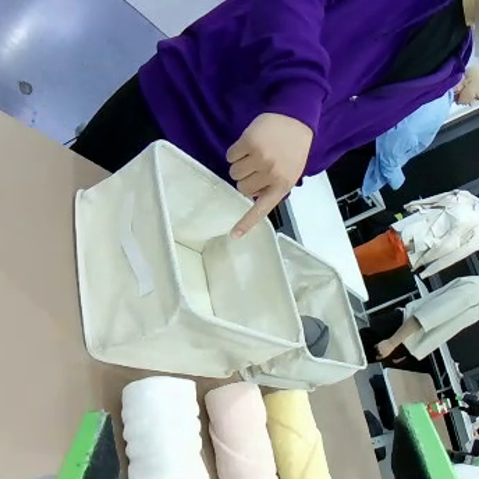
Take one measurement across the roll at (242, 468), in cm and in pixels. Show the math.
Actual size ≈ 7.2 cm
Edges: (217, 474), (273, 461)
Apparent size = √((273 − 217)² + (474 − 461)²) = 57 px
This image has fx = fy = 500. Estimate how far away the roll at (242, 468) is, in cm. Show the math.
Depth = focal length × actual size ÷ apparent size = 500 × 7.2 ÷ 57 = 63.2 cm
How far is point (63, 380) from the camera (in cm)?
46.7
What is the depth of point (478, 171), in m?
4.434
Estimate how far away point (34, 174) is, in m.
0.536
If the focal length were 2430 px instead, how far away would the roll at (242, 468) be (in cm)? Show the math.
Depth = focal length × actual size ÷ apparent size = 2430 × 7.2 ÷ 57 = 306.9 cm
